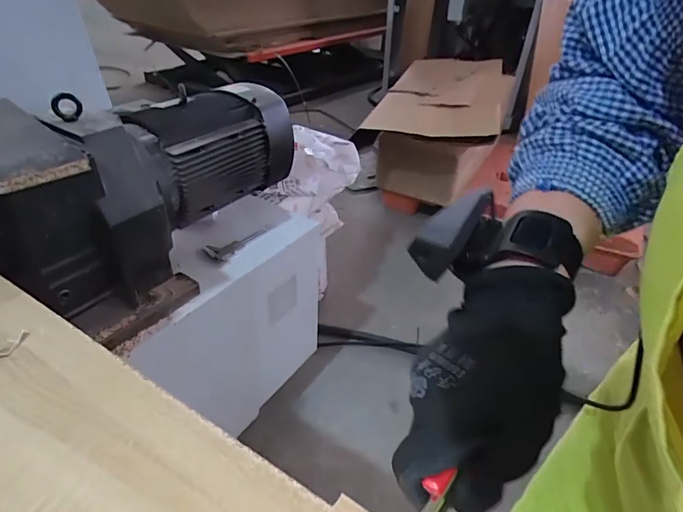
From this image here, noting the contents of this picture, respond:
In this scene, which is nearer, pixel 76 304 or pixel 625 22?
pixel 625 22

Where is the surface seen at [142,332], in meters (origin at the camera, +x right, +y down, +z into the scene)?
(-0.318, 0.122, 0.694)

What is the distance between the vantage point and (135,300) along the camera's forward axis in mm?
700

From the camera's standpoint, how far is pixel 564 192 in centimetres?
26.7

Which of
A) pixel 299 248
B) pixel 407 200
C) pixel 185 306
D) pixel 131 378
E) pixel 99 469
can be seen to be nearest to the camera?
pixel 99 469

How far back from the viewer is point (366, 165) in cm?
232.6

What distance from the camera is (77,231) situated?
59.5 cm

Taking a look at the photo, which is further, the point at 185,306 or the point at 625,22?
the point at 185,306

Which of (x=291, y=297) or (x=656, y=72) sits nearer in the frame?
(x=656, y=72)

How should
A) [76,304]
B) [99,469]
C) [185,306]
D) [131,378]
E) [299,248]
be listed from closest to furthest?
[99,469], [131,378], [76,304], [185,306], [299,248]

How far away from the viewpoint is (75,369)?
0.354 metres

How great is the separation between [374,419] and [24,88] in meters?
1.238

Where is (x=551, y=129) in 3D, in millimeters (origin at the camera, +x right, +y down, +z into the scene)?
(137, -82, 282)

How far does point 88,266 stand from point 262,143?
394 millimetres

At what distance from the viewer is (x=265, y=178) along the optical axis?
2.941 feet

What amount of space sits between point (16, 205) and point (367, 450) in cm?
97.1

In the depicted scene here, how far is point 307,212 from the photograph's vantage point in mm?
1331

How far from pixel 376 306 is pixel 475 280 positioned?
1.289m

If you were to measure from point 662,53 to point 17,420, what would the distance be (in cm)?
48.5

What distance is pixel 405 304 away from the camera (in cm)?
150.9

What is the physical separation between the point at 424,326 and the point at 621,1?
1312 mm

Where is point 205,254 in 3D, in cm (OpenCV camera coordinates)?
(-27.1, -0.4, 86.8)

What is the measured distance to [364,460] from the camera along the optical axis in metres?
1.134
